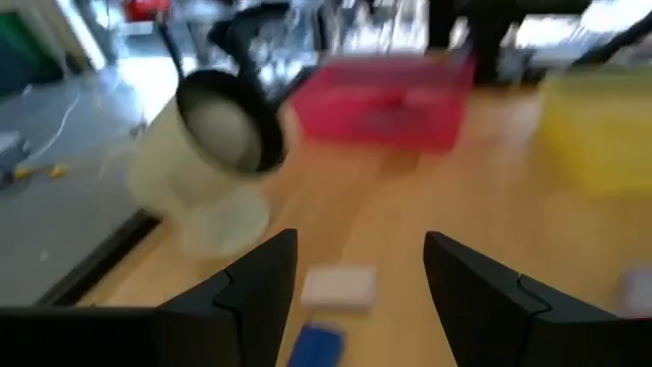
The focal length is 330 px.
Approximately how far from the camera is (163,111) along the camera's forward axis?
0.890 feet

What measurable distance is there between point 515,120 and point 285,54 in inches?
123.43

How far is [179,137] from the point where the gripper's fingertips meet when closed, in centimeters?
20.2

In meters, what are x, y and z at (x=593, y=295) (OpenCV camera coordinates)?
(0.218, 0.089, 0.269)

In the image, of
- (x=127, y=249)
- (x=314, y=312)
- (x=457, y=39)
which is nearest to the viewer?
(x=314, y=312)

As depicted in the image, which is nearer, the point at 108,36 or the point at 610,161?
the point at 610,161

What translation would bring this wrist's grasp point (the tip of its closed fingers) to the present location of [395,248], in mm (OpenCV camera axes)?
(58, 43, 227)

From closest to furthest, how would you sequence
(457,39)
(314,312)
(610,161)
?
(314,312) → (610,161) → (457,39)

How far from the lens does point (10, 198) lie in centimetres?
218.7

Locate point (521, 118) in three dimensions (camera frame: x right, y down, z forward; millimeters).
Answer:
(292, -103, 497)

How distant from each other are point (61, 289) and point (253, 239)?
19.5cm

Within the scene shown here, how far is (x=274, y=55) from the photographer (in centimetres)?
326.8

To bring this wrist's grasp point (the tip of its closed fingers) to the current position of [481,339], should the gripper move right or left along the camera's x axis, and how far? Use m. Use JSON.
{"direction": "right", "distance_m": 0.023}

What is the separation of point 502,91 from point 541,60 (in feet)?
0.347

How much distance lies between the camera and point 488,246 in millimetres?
322

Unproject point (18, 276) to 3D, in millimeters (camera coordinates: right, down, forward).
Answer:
(-1515, 439, 1596)

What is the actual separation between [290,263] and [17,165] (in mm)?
3433

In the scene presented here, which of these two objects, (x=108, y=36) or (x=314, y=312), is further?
(x=108, y=36)

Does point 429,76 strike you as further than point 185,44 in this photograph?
No

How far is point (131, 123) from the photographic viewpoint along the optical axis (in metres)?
2.881

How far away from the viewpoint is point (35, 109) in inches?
137.54

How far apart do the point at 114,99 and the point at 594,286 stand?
4.154 meters

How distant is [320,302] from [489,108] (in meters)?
0.434

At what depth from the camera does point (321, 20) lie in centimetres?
211.9

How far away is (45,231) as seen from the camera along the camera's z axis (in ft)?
6.057

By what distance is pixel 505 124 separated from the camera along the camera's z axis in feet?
1.609

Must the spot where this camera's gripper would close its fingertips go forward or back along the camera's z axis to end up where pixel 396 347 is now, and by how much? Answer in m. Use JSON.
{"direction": "forward", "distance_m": 0.148}
